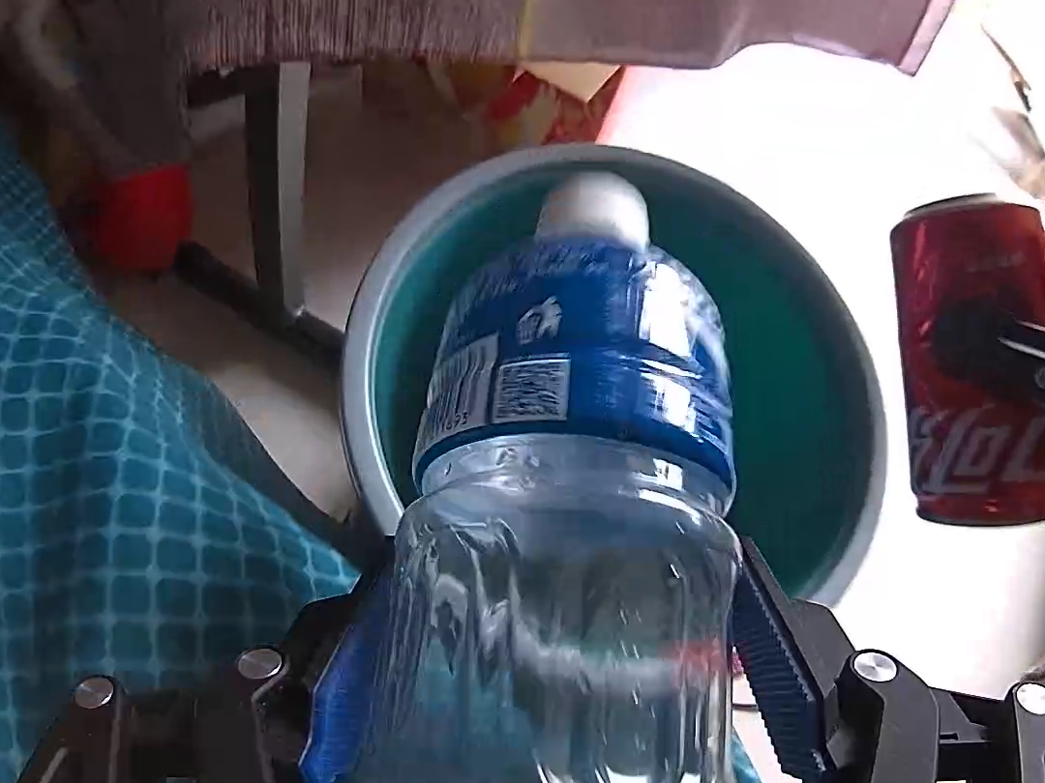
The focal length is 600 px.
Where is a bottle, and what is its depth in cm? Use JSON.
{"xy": [544, 766], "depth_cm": 7.8}
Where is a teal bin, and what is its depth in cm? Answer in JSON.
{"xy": [802, 373], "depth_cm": 28.7}
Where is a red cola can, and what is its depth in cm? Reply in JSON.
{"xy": [991, 460], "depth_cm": 13.0}
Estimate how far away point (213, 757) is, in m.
0.05
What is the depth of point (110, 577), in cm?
11.0
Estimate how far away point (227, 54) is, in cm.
23.0
